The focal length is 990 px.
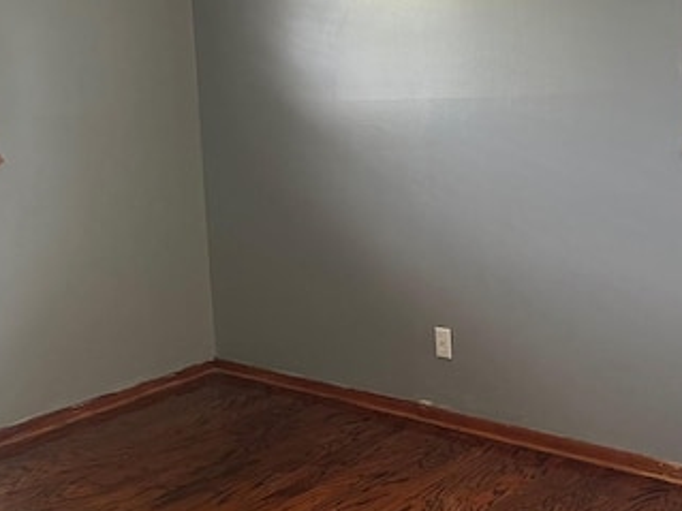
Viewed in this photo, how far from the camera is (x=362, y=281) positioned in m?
3.82

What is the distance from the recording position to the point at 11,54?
3.56 meters

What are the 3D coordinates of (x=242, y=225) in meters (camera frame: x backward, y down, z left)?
(-4.20, -0.13, 0.42)

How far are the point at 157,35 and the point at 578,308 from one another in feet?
6.69

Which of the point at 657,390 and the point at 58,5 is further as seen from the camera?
the point at 58,5

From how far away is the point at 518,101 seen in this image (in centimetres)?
322

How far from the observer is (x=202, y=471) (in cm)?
336

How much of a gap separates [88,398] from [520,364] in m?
1.72

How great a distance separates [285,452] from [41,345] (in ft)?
3.46

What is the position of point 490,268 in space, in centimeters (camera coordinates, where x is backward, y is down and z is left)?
(-342, 4, -51)

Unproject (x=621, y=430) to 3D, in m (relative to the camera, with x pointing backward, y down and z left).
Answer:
(-3.22, 0.56, -0.89)

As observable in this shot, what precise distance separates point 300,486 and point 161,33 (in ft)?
6.42

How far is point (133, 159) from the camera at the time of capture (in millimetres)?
4014

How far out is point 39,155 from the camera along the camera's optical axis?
145 inches

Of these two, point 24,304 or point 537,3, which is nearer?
point 537,3

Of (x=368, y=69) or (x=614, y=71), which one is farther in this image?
(x=368, y=69)

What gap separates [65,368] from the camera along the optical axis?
12.7 ft

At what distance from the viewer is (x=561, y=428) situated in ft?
11.0

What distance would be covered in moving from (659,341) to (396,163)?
3.63 ft

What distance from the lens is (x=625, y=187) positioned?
3.03 m

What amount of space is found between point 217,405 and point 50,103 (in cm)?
136
